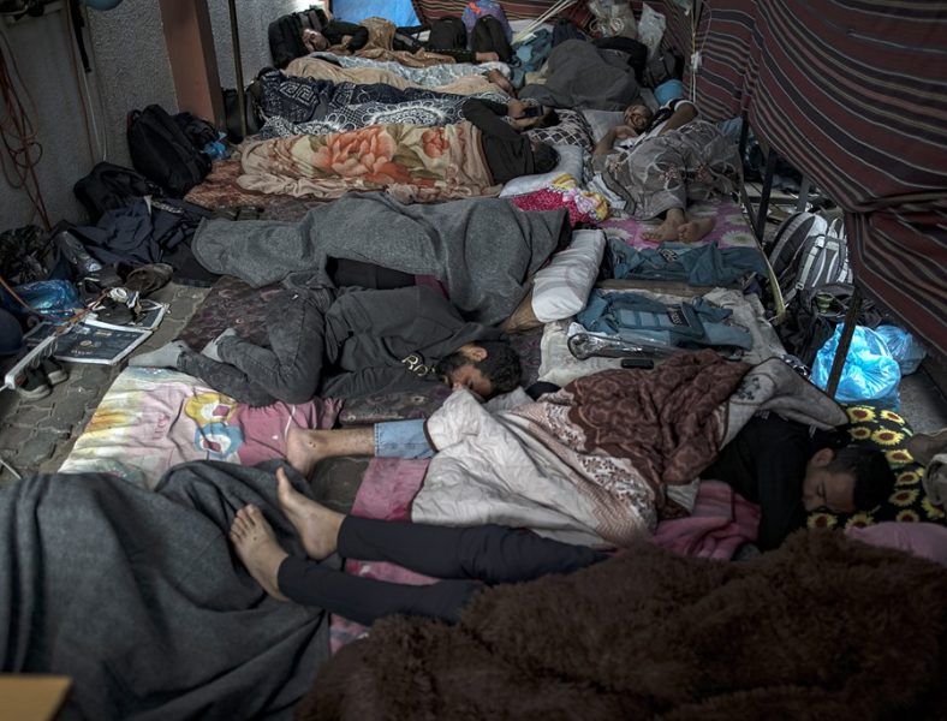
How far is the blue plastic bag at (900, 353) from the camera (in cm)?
308.4
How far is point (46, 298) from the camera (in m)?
2.951
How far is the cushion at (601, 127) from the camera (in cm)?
494.1
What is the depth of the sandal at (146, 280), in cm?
317.6
